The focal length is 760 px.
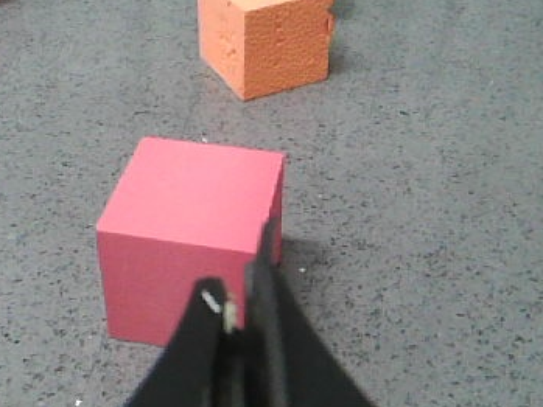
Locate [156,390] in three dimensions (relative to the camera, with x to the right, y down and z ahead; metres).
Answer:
(-0.012, 0.020, 0.084)

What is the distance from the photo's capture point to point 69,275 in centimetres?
34.4

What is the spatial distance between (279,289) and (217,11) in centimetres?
36.6

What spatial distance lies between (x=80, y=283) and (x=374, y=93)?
0.220m

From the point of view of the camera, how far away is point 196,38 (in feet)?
1.702

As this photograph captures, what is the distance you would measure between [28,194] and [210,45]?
15.6 centimetres

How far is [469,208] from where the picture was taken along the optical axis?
38.7cm

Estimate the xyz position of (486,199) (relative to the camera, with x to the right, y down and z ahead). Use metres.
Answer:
(0.107, -0.003, 0.393)

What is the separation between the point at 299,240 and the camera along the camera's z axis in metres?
0.367

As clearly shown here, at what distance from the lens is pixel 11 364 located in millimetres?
307

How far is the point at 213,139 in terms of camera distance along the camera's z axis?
1.403 ft

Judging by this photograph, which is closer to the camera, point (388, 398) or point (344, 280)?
point (388, 398)

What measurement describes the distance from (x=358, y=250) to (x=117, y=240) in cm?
12.7

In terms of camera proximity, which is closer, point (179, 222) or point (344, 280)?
point (179, 222)

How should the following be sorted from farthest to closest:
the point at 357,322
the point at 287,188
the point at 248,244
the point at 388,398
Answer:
1. the point at 287,188
2. the point at 357,322
3. the point at 388,398
4. the point at 248,244

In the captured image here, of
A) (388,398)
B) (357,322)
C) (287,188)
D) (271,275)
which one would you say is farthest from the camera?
(287,188)

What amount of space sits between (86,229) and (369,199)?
14.1 cm

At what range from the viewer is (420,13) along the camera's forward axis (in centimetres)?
55.4

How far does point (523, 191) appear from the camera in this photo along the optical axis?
399mm

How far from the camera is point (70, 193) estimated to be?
1.272 ft

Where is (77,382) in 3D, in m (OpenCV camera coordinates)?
(-0.075, 0.069, 0.302)

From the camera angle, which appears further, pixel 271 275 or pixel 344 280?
pixel 344 280

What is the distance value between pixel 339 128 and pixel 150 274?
0.607 ft
